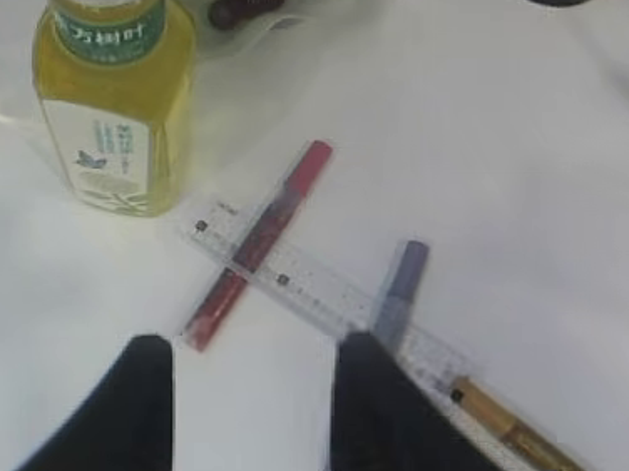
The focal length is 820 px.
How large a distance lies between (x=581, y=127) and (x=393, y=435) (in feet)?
1.40

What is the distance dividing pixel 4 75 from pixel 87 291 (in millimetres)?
134

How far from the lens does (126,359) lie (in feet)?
0.35

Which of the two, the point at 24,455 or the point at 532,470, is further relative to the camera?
the point at 532,470

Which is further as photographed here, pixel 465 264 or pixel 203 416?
pixel 465 264

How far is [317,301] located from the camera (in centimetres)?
42.8

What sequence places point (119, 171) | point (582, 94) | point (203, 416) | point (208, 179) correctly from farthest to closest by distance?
1. point (582, 94)
2. point (208, 179)
3. point (203, 416)
4. point (119, 171)

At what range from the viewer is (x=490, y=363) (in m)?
0.43

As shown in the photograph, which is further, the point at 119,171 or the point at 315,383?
the point at 315,383

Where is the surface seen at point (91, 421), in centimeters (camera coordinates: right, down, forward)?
(-2.5, 2.1, 9.1)

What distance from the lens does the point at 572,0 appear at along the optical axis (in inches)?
19.95

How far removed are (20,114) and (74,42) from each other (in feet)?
0.57

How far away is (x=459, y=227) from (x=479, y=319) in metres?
0.05

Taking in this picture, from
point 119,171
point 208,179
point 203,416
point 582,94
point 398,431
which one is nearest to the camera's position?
point 398,431

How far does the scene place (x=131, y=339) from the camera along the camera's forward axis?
15.43 inches

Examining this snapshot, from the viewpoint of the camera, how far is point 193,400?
40.3 cm

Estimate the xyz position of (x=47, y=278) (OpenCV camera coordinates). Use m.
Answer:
(-0.135, 0.022, 0.409)

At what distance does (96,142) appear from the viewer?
334mm

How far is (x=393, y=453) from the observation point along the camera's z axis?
88mm

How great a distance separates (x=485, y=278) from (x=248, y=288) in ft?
0.41

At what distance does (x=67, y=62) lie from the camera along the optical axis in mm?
293

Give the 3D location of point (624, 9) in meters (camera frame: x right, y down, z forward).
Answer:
(0.188, -0.139, 0.517)

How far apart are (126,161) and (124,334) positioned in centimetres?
10.1
